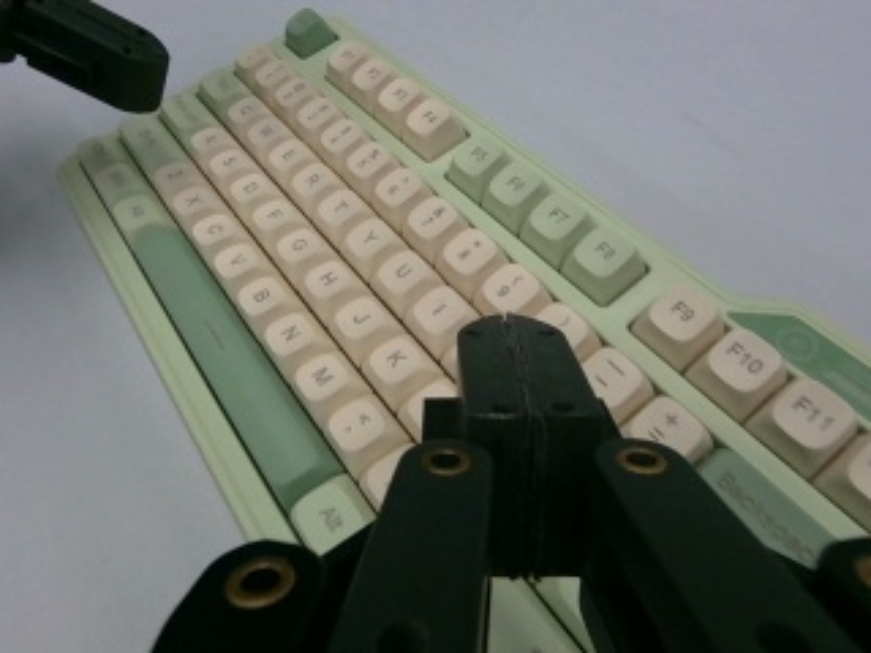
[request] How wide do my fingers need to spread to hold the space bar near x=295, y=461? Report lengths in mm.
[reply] 16 mm
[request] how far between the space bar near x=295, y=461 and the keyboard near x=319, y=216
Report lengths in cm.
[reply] 8.7 cm
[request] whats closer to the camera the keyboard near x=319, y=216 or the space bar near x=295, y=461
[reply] the space bar
